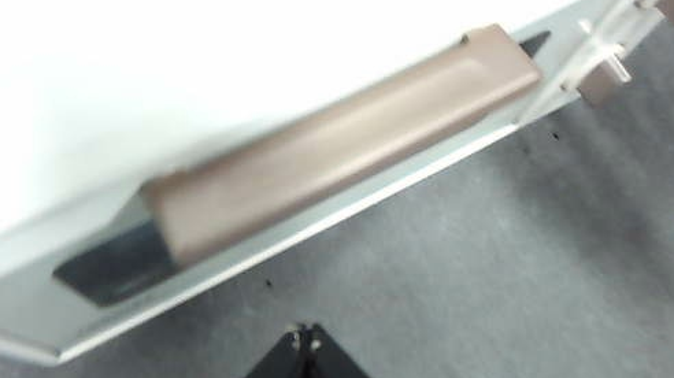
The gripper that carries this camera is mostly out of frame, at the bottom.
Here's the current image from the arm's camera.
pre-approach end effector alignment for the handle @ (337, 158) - Right: 0.9 centimetres, then up: 2.1 centimetres.
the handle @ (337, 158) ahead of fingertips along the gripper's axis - 8.3 centimetres.
